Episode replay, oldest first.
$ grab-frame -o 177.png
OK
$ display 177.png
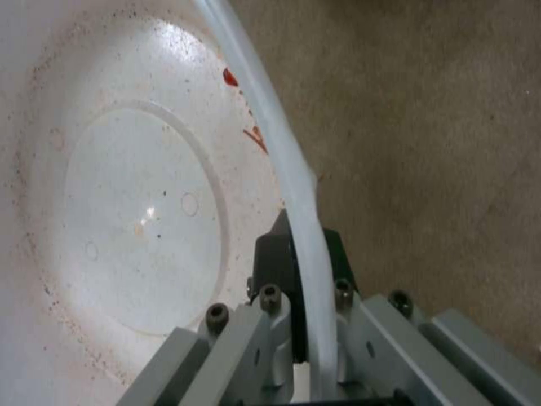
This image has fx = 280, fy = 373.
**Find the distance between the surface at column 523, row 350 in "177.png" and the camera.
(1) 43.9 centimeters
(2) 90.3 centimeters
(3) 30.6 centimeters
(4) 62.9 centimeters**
(4) 62.9 centimeters

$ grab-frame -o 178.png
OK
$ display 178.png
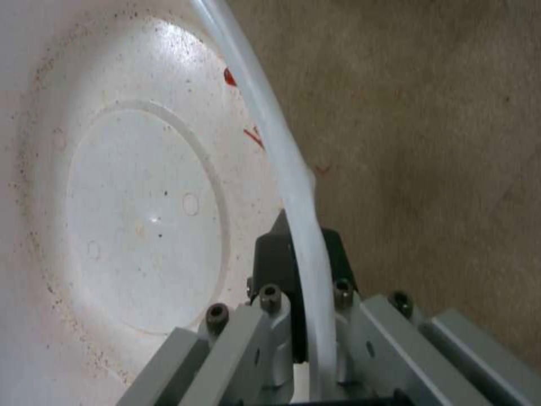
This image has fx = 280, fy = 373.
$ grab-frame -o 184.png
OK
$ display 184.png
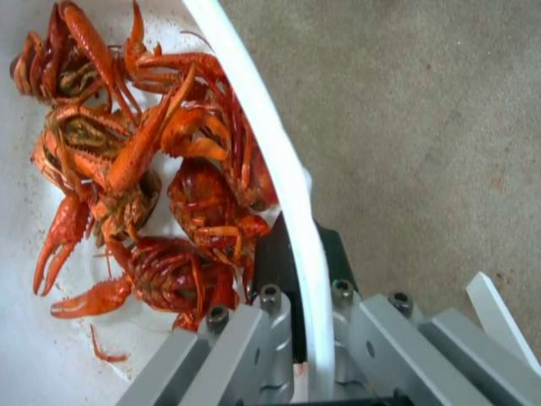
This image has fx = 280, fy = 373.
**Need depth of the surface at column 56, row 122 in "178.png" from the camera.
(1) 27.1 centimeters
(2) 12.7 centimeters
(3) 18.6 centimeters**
(3) 18.6 centimeters

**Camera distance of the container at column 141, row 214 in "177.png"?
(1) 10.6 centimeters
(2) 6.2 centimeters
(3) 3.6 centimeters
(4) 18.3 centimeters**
(4) 18.3 centimeters

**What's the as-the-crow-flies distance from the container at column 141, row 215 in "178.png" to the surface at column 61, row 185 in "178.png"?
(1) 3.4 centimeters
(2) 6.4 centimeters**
(2) 6.4 centimeters

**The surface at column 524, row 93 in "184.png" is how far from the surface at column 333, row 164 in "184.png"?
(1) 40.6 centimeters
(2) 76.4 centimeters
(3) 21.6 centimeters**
(1) 40.6 centimeters

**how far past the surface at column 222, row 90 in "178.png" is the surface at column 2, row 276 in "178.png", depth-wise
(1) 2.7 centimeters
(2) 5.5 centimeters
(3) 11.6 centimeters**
(1) 2.7 centimeters

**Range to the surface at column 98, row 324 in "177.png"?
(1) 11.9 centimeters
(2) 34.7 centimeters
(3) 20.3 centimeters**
(3) 20.3 centimeters

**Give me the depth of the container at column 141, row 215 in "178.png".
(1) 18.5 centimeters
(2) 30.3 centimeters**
(1) 18.5 centimeters

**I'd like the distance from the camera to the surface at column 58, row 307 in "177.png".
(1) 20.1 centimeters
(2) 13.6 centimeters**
(1) 20.1 centimeters

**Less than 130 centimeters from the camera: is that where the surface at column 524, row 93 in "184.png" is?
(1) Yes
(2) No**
(1) Yes

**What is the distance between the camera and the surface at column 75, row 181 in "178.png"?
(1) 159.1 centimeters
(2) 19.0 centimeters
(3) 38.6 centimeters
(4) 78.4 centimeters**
(2) 19.0 centimeters

